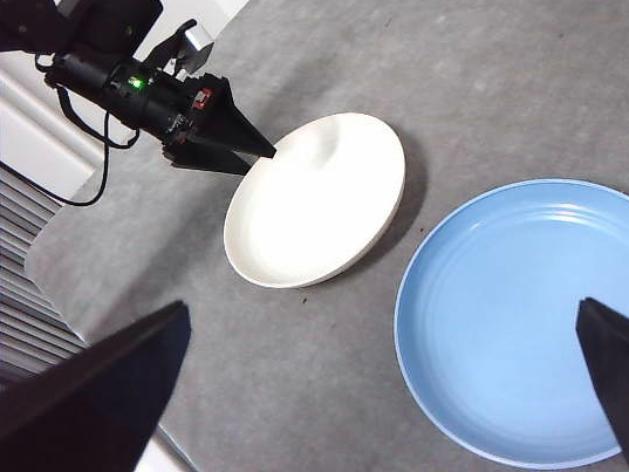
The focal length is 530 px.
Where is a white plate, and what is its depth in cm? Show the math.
Location: (316, 199)
Edge pixels: (241, 276), (390, 127)
Apparent size = sqrt((390 - 241)**2 + (276 - 127)**2) = 211 px
Actual size ~ 19.6 cm
Depth = focal length * actual size / apparent size = 530 * 19.6 / 211 = 49.2 cm
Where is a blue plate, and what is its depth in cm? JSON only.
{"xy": [549, 320], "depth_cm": 35.9}
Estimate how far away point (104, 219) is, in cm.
68.6
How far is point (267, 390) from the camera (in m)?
0.432
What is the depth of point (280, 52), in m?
0.738
